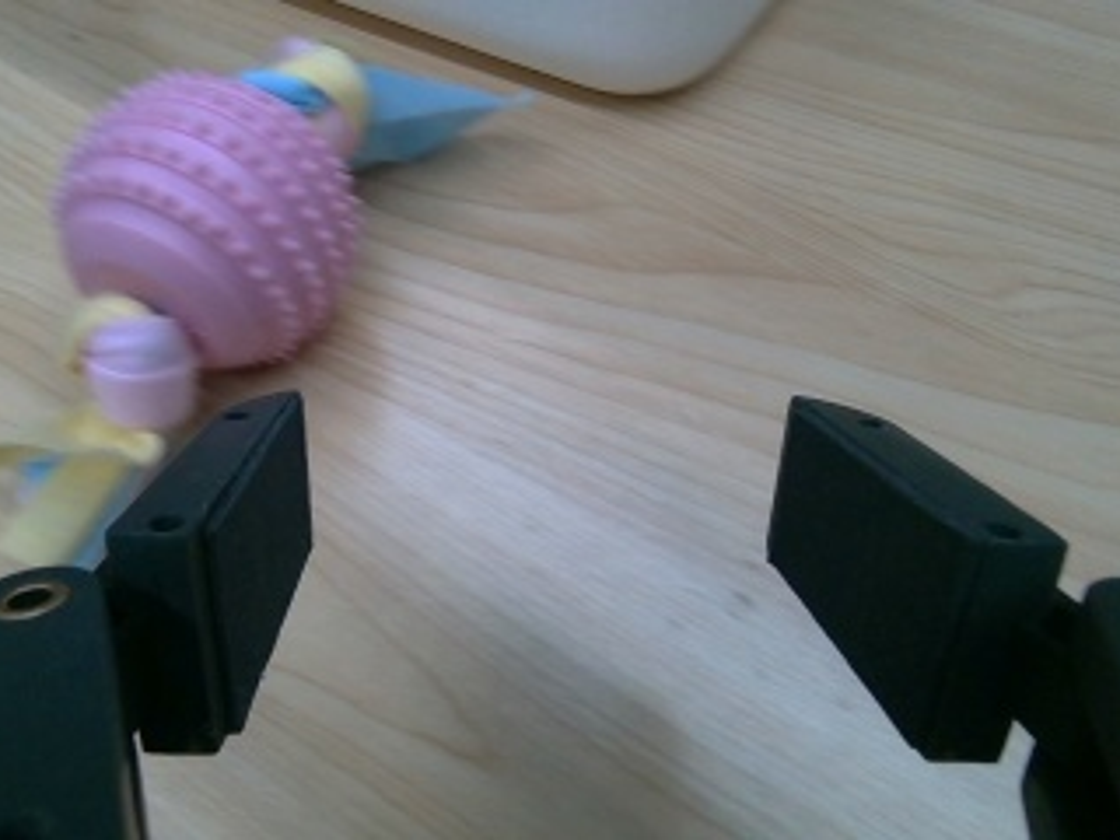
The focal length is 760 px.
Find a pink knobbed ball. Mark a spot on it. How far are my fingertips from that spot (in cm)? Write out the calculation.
Where the fingertips would meet: at (537, 478), depth ≈ 11.2 cm
Pink knobbed ball: at (208, 229), depth ≈ 12.8 cm
Ahead = object depth − fingertip depth = 12.8 − 11.2 = 1.6 cm
Right of the fingertips ≈ -5.4 cm
Down from the fingertips ≈ -4.1 cm
Straight-line distance = √(ahead² + right² + down²) = √(1.6² + (-5.4)² + (-4.1)²) = 7.0 cm
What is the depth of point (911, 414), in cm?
15.9
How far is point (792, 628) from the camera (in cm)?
13.5
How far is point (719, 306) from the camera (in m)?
0.177
